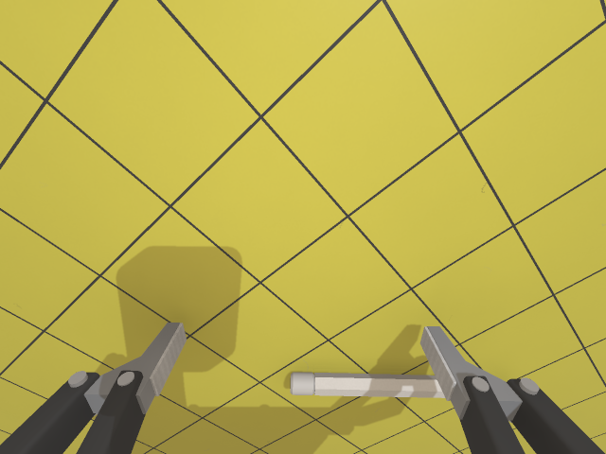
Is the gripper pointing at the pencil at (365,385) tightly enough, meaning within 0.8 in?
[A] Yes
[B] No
B
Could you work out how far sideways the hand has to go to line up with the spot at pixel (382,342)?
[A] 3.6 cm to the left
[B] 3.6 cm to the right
B
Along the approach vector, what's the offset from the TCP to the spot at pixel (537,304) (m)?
0.009 m
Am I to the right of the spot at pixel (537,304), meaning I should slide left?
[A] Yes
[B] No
B
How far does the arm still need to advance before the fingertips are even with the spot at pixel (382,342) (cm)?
0.7 cm
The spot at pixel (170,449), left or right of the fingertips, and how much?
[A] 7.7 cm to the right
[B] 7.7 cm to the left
B
